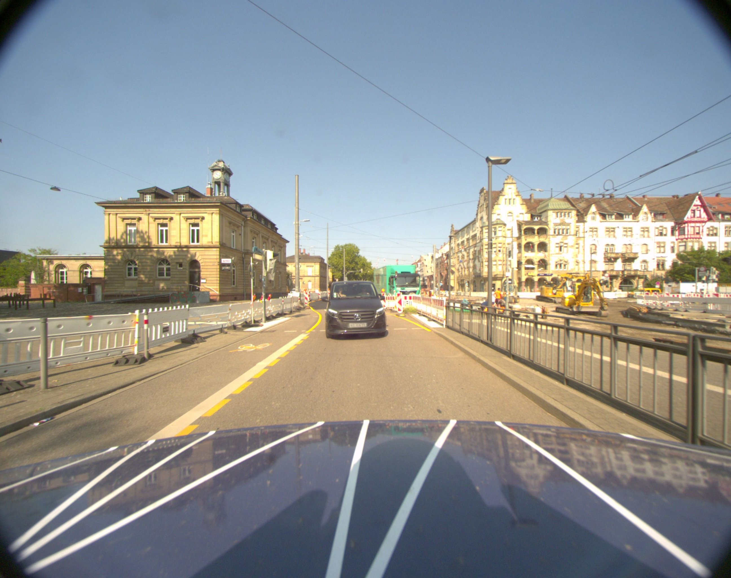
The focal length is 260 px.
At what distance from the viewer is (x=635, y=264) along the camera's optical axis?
5393 centimetres

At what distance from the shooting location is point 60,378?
16.4ft

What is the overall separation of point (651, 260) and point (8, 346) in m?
82.7

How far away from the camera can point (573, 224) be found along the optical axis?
51920 millimetres

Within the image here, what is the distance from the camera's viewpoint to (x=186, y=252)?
26518mm

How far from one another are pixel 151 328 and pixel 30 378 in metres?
2.09

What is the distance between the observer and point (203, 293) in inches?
978

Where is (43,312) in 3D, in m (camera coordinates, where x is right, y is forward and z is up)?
(-23.78, 18.88, -1.52)

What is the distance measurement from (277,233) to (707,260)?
75333 millimetres

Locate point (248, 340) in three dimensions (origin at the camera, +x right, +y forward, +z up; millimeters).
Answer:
(-4076, 8857, -1688)

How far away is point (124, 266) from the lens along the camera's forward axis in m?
26.8

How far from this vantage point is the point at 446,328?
9.23 metres

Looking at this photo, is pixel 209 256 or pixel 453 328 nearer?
pixel 453 328

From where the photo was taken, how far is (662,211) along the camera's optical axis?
53925mm

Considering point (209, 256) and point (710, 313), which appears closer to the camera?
point (710, 313)

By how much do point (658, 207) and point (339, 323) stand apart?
273 feet

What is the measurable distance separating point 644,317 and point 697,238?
209 feet

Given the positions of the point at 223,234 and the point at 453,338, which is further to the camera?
the point at 223,234

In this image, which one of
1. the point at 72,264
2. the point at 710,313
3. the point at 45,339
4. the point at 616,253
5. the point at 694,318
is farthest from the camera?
the point at 616,253

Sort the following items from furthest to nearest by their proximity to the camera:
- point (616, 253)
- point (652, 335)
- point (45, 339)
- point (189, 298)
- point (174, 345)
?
point (616, 253) > point (189, 298) > point (652, 335) > point (174, 345) > point (45, 339)

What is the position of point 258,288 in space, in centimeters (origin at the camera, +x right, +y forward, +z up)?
(-1453, 3432, 45)

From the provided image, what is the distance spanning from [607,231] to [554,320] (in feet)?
180

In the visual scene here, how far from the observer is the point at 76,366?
4965 mm
